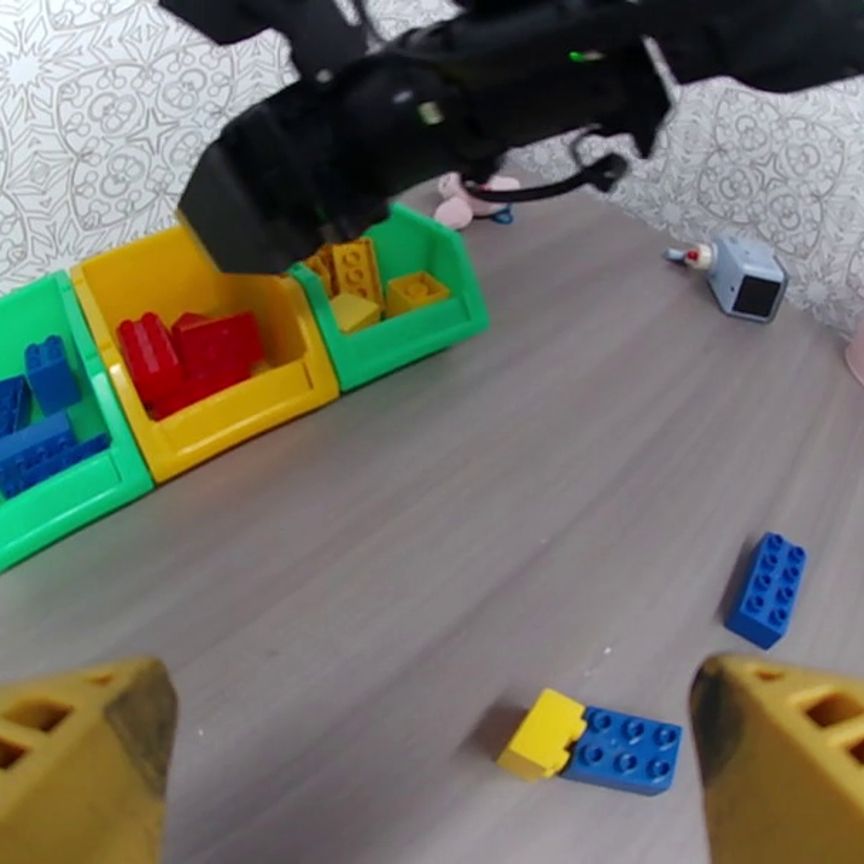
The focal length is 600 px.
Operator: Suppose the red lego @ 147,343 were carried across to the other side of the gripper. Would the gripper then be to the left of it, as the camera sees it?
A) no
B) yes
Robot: B) yes
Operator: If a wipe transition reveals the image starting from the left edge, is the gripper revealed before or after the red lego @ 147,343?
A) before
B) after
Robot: B) after
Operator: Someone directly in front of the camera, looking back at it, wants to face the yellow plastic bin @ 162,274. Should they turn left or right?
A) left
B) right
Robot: B) right
